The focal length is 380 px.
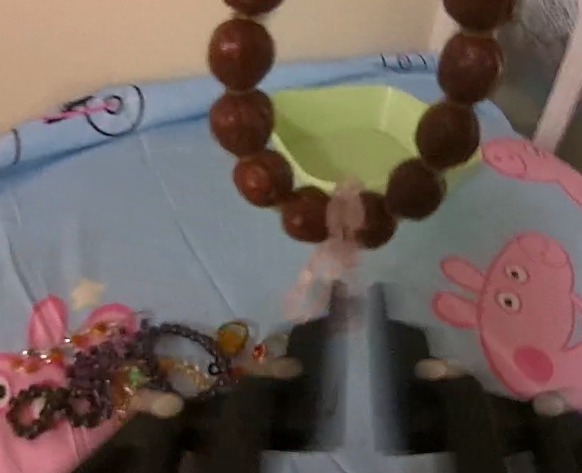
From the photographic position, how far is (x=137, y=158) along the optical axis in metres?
0.372

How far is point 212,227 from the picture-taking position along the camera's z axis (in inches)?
12.18

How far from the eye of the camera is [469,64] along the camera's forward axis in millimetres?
62

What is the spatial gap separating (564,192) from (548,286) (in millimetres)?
175

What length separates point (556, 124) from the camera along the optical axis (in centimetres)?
48.9

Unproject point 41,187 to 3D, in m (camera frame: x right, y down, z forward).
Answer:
(-0.259, -0.043, 0.330)

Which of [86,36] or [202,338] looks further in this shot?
[86,36]

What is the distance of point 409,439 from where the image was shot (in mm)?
71

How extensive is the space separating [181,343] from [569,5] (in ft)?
2.186

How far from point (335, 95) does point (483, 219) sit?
0.682 feet

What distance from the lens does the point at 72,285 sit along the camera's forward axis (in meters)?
0.255

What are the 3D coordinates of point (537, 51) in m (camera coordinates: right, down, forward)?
(0.403, -0.310, 0.486)

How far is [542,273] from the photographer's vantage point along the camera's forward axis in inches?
11.12

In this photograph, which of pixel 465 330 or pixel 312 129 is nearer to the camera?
pixel 465 330

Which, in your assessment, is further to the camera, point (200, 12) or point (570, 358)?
point (200, 12)

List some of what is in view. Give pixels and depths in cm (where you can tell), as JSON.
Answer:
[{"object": "blue cartoon-pig sheet", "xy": [534, 309], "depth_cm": 25.6}, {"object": "light green bowl", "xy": [348, 137], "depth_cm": 40.7}, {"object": "pale tassel", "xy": [323, 272]}]

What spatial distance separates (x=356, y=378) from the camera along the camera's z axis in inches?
8.66

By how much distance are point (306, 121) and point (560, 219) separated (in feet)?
0.988
